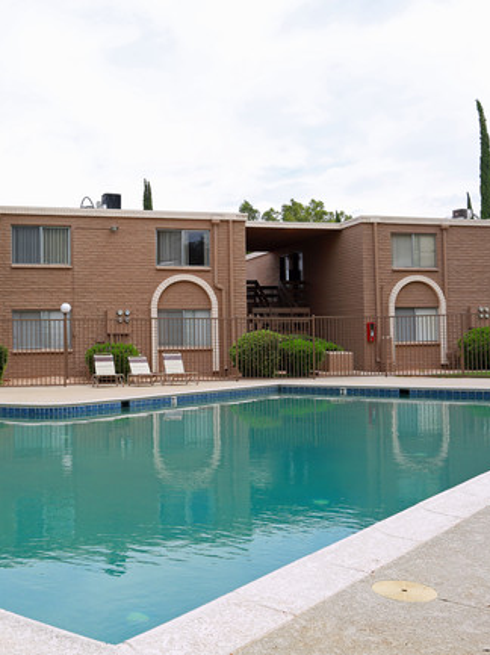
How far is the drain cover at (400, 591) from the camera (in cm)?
317.8
